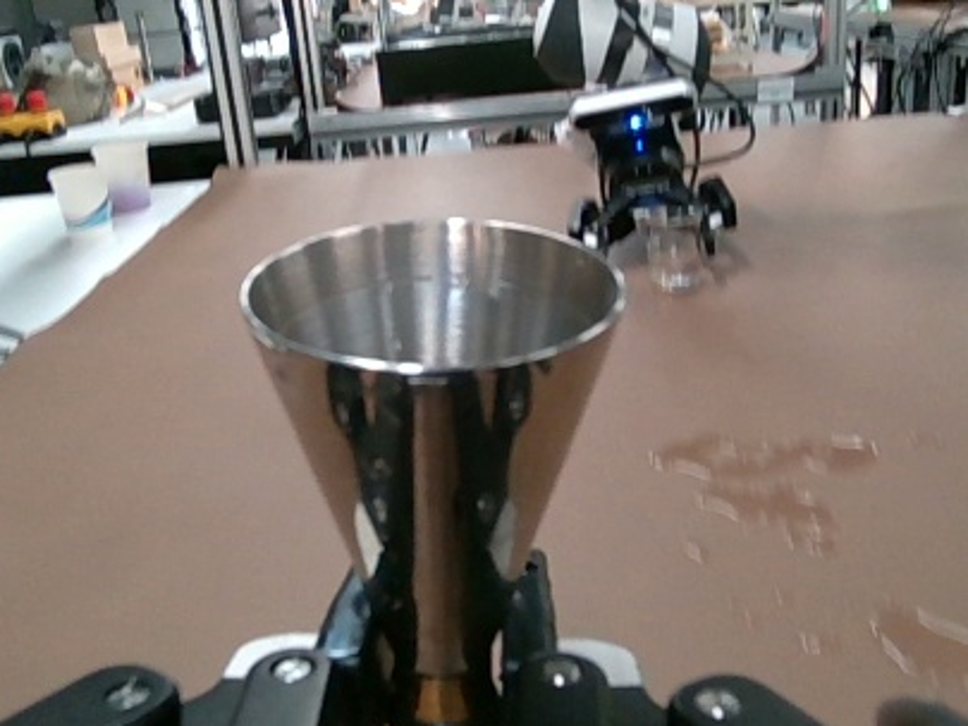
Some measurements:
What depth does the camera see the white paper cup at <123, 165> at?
That's 1251 millimetres.

